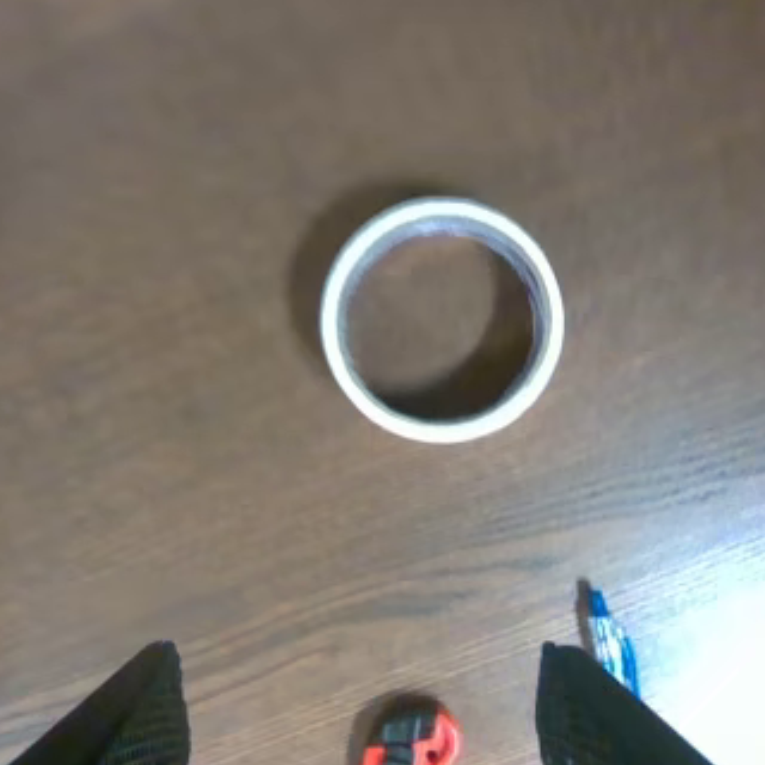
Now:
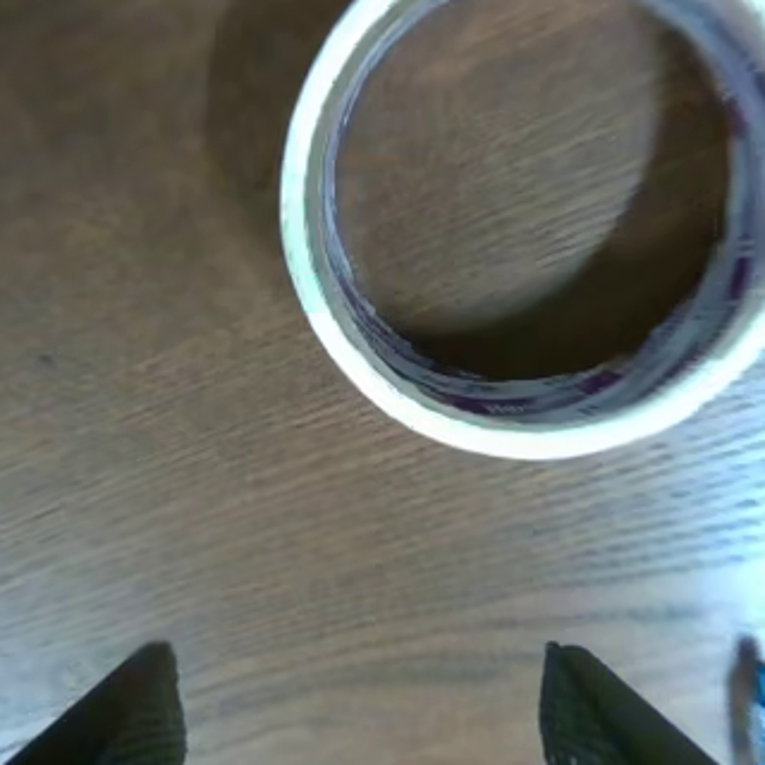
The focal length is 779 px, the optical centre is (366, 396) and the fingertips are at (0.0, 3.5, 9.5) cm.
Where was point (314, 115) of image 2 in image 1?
[338, 291]
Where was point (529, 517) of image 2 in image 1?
[452, 498]
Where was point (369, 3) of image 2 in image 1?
[362, 241]
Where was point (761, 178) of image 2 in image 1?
[538, 312]
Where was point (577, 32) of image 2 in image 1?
[455, 256]
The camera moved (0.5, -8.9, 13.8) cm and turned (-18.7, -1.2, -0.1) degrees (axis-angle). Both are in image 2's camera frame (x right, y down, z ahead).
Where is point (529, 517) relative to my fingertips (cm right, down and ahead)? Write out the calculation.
Same point in image 1: (452, 498)
Lens distortion: small
With the camera's turn undone = (452, 498) rotated by (18.7, 1.2, 0.1) degrees = (470, 241)
Disparity in y = 241 − 517 = -276 px
Pixels from centre = 241 − 396 = -155 px
Depth = (focal length × move down − pixels from centre × move ahead) / disparity = (779 × (-8.9) − (-155) × 13.8) / (-276) = (-6933.1 − (-2139)) / (-276) = -4794.1 / (-276) = 17.4 cm
Right of the camera = (x − centre x) × depth / focal length = (529 − 366) × 17.4 / 779 = 3.6 cm
Down from the camera = (y − centre y) × depth / focal length = (517 − 396) × 17.4 / 779 = 2.7 cm
Offset = (right, down, depth) − fingertips = (3.6, 2.7, 17.4) − (0.0, 3.5, 9.5) = (3.6, -0.8, 7.9) cm
Is that point where the fingertips would close? no
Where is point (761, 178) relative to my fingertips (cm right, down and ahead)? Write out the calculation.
Same point in image 1: (538, 312)
Lens distortion: small
With the camera's turn undone = (538, 312) rotated by (18.7, 1.2, 0.1) degrees = (573, 34)
Disparity in x = 573 − 761 = -188 px
Pixels from centre = 573 − 366 = 207 px
Depth = (focal length × move right − pixels from centre × move ahead) / disparity = (779 × 0.5 − 207 × 13.8) / (-188) = (389.5 − 2856.6) / (-188) = -2467.1 / (-188) = 13.1 cm
Right of the camera = (x − centre x) × depth / focal length = (761 − 366) × 13.1 / 779 = 6.6 cm
Down from the camera = (y − centre y) × depth / focal length = (178 − 396) × 13.1 / 779 = -3.7 cm
Offset = (right, down, depth) − fingertips = (6.6, -3.7, 13.1) − (0.0, 3.5, 9.5) = (6.6, -7.2, 3.6) cm
Is that point where the fingertips would close? no
